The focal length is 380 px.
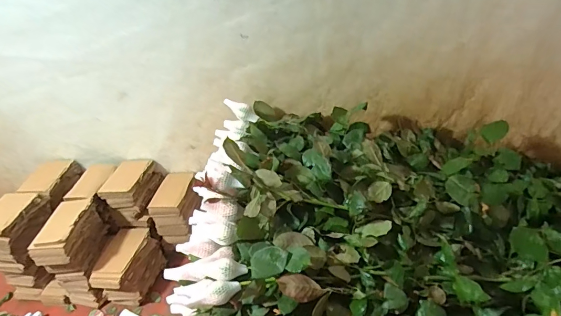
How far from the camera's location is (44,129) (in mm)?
1047

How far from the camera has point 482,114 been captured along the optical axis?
815 mm

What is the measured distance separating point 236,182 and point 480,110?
54.5 centimetres

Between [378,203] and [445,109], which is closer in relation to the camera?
[378,203]

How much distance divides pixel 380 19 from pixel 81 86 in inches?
28.19

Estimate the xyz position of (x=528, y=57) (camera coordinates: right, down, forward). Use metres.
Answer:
(0.459, -0.186, 0.737)

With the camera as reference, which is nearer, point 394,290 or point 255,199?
point 394,290

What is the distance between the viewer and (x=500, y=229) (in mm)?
626

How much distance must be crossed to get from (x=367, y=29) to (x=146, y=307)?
77.3 cm

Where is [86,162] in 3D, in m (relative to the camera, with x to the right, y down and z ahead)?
(-0.555, 0.013, 1.070)

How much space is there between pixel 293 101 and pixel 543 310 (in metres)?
0.574

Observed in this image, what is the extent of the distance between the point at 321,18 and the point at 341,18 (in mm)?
39

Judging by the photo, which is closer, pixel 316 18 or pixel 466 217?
pixel 466 217

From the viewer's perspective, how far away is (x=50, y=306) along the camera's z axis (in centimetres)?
89.0

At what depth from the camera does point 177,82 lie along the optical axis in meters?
0.889

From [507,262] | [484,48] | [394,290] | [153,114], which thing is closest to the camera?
[394,290]

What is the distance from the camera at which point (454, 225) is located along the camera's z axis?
0.621m

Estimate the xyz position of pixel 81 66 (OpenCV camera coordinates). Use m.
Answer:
(-0.479, -0.218, 0.903)

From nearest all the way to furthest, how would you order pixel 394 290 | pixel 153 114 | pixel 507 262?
pixel 394 290 → pixel 507 262 → pixel 153 114

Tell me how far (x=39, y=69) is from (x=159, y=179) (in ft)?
1.298

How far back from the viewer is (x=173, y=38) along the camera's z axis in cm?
83.7

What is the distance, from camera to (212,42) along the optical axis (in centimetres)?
82.2

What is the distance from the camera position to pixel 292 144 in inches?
28.31
